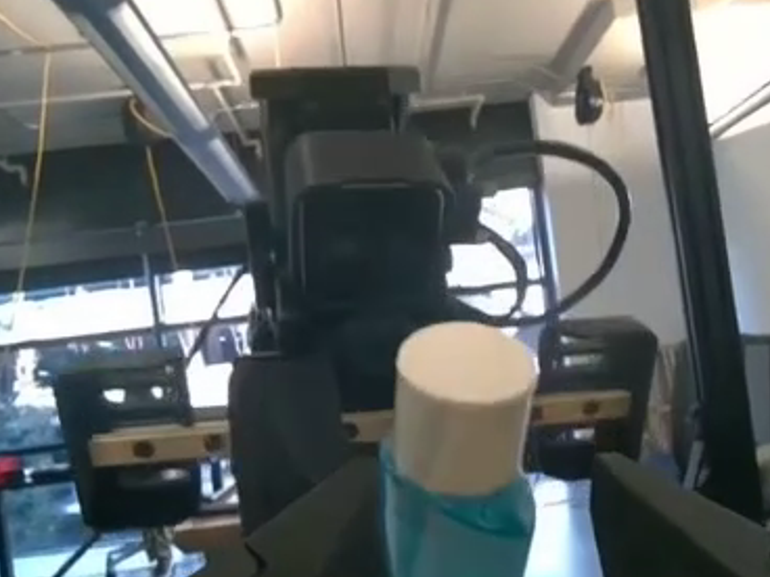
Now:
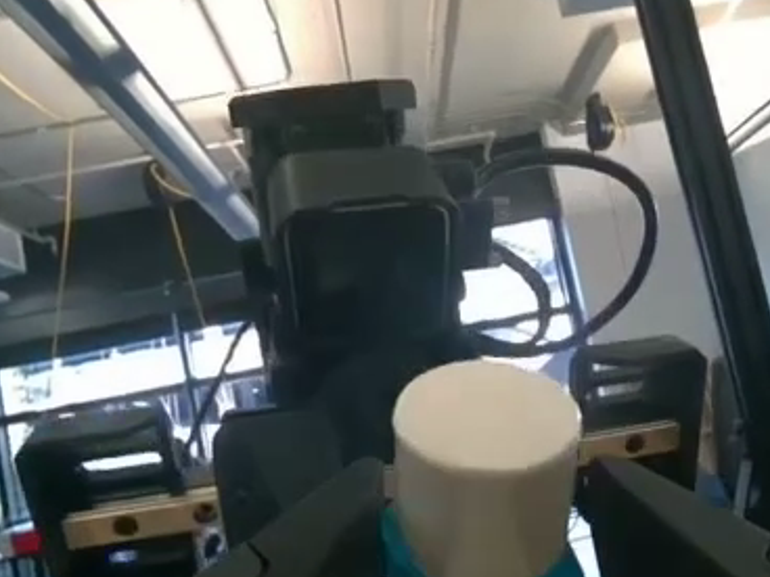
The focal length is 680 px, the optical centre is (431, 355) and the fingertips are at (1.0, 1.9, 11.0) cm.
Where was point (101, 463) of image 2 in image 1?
[120, 393]
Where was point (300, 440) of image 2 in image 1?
[305, 385]
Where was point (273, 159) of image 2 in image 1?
[289, 135]
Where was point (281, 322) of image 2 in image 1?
[288, 282]
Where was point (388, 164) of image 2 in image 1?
[392, 148]
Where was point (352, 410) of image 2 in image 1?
[349, 361]
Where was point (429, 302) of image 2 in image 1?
[420, 272]
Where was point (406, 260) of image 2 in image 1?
[403, 235]
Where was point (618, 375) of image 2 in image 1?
[582, 347]
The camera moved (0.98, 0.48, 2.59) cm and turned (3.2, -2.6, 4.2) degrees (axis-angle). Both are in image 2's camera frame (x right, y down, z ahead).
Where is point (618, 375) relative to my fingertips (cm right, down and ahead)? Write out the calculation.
Match in image 1: (582, 347)
Lens distortion: small
With the camera's turn undone = (582, 347) rotated by (-3.2, 2.6, -4.2) degrees = (615, 373)
Shift in x = 615 - 618 = -3 px, too small to triangulate
Estimated depth ≈ 19.0 cm
Right of the camera = (x - centre x) × depth / focal length = (618 - 431) × 19.0 / 680 = 5.2 cm
Down from the camera = (y - centre y) × depth / focal length = (375 - 355) × 19.0 / 680 = 0.6 cm
Offset = (right, down, depth) - fingertips = (5.2, 0.6, 19.0) - (1.0, 1.9, 11.0) = (4.2, -1.3, 8.0) cm
Between the fingers? no
